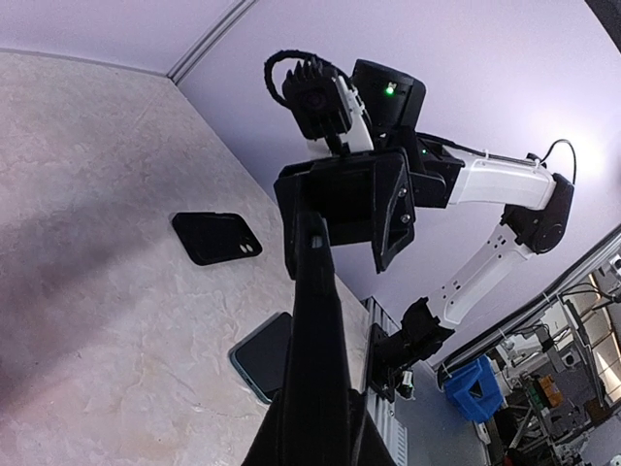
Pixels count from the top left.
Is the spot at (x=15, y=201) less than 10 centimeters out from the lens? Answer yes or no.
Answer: No
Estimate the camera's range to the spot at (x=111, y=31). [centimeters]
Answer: 46.9 centimeters
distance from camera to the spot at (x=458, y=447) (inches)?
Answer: 24.6 inches
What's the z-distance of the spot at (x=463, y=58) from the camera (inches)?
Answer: 24.7 inches
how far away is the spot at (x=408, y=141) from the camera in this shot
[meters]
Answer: 0.309 meters
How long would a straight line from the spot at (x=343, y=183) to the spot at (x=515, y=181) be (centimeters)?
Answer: 27.2 centimeters
